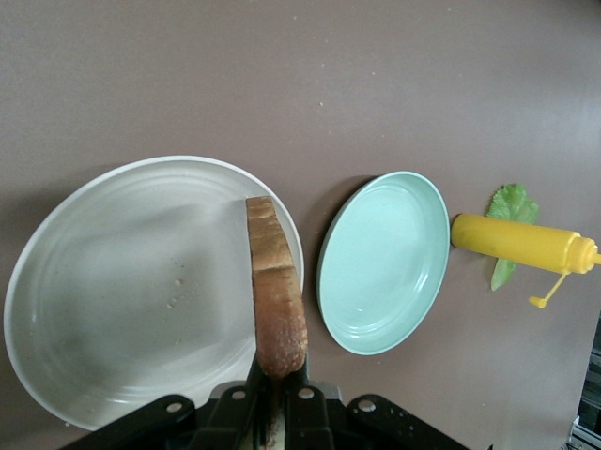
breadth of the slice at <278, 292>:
1.7 centimetres
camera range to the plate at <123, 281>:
24.7 centimetres
